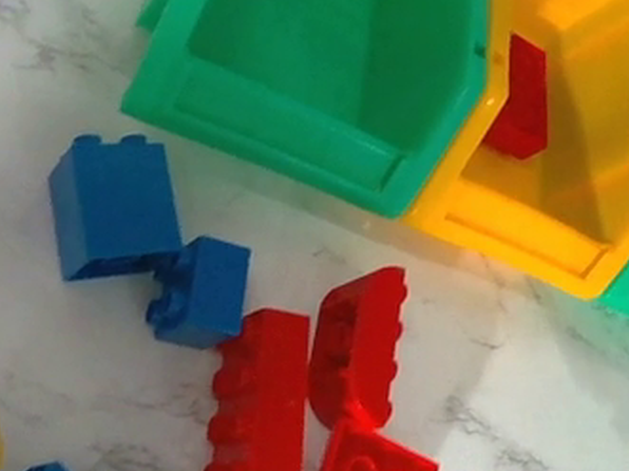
Input: Would cropping away the right half of this picture keep the blue brick at (113,200) in view?
Output: yes
Input: Would panning the wrist camera slightly right bring the orange-yellow bin at (599,6) nearer the image centre?
Output: yes
